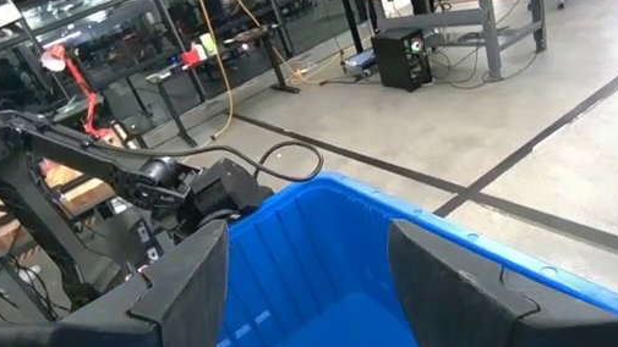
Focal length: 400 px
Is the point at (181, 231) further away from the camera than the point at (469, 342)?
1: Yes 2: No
1: Yes
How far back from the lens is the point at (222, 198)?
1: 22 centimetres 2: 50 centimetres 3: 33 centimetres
2: 50 centimetres
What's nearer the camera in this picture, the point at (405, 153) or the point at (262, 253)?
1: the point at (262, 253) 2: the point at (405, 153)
1: the point at (262, 253)
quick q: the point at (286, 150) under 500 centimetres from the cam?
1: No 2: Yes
2: Yes
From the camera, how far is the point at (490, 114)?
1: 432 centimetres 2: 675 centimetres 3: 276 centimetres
3: 276 centimetres
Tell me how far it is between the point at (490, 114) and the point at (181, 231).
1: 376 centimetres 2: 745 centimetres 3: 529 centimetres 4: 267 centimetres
4: 267 centimetres
